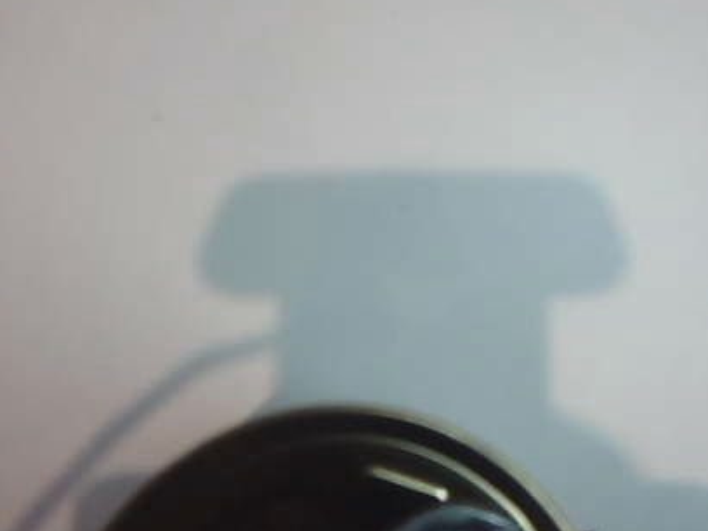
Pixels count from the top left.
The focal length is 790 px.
Please determine how far apart point (668,184) and point (245,92) are. Measure in centimetres. Answer: 9.4 centimetres
How long would a straight line from point (91,174) to point (481,367) be (centimetres)? Answer: 9.5 centimetres
What's the camera's distance to point (91,174) (centimetres)? Answer: 18.0 centimetres
How long would a straight line from point (337,226) to point (240,141) be (centimetres)? Answer: 2.9 centimetres
From this vantage point, how far off is point (226,65) (centimetres)? Answer: 18.1 centimetres
Is point (245,92) more distant from the camera than 9 centimetres? Answer: Yep
how far away is point (481,367) from the camera in this shot
Measure in centimetres. Answer: 15.6 centimetres
